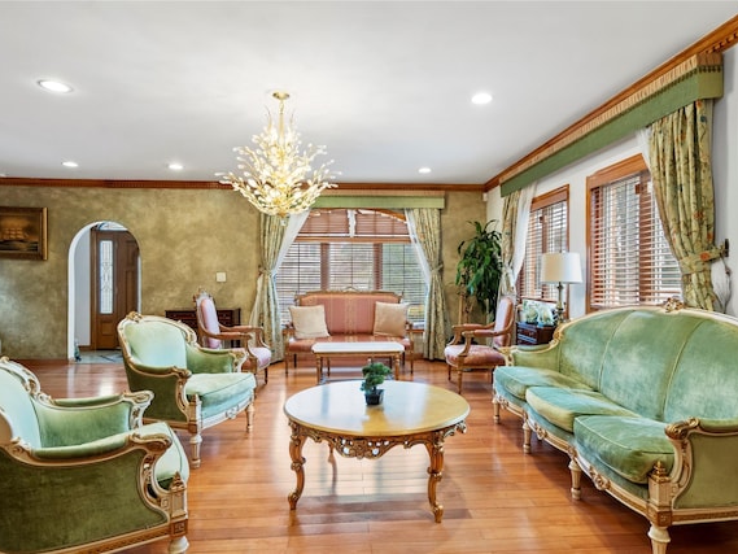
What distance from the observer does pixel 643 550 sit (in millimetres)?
2148

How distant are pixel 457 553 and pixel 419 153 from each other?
4044mm

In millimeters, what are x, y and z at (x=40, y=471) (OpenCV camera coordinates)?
(-1290, 765, 1752)

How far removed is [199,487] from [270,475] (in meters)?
0.45

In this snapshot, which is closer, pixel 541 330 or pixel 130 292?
pixel 541 330

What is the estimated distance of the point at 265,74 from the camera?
10.2 feet

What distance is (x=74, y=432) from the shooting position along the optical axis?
87.6 inches

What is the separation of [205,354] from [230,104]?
218cm

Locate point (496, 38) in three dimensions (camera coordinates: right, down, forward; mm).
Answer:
(759, -1423, 2635)

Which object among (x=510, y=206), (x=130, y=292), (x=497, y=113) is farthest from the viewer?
(x=130, y=292)

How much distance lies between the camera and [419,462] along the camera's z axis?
3.18m

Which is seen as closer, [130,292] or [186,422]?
[186,422]

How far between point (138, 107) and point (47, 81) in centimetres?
64

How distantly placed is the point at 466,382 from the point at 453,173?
2799mm

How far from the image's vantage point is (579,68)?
3.02 meters

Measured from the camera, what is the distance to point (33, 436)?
2018mm

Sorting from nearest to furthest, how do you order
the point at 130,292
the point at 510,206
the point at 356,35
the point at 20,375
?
the point at 20,375 < the point at 356,35 < the point at 510,206 < the point at 130,292

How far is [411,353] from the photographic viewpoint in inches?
227

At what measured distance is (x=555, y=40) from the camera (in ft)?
8.75

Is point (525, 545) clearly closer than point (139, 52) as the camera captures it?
Yes

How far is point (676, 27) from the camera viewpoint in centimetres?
256

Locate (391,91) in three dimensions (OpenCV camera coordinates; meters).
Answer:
(0.17, -1.41, 3.37)

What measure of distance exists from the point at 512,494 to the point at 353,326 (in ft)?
13.5
